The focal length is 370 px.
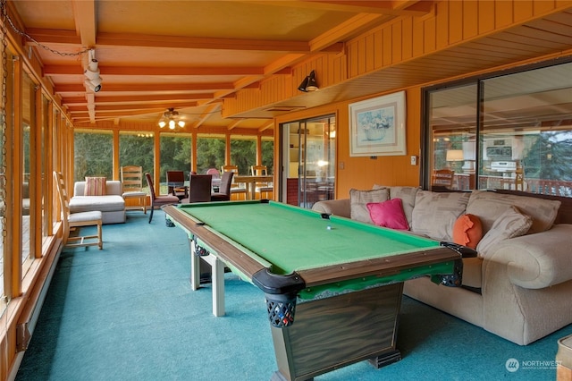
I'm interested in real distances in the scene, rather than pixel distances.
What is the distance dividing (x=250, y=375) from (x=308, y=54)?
126 inches

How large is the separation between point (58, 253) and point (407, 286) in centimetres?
411

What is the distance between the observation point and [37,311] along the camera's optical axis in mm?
2799

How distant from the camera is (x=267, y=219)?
3141mm

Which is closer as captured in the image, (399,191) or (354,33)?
(354,33)

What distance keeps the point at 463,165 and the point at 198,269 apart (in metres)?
3.03

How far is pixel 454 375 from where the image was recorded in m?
2.08

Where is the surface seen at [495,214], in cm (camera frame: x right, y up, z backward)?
(178, -20, -311)

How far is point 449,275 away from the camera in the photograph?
6.33ft

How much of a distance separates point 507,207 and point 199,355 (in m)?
2.67

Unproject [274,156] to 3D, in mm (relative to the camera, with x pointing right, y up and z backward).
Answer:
(-238, 715, -7820)

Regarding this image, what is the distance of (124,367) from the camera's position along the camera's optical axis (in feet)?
7.11

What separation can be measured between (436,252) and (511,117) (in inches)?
95.2

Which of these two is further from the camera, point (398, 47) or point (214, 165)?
point (214, 165)

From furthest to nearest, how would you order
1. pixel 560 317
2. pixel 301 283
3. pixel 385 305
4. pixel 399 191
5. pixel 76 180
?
pixel 76 180 > pixel 399 191 > pixel 560 317 > pixel 385 305 > pixel 301 283

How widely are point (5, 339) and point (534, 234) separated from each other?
339cm

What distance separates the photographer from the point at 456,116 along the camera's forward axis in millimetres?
4121

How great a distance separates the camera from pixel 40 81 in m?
3.71

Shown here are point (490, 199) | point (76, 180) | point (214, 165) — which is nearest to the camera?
point (490, 199)

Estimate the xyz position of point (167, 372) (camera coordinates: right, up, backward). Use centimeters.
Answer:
(-68, -105, -211)

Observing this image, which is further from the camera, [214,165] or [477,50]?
[214,165]

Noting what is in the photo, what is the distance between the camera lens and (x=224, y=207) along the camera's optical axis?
4.01 meters

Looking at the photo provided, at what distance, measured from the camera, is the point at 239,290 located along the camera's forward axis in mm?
3471
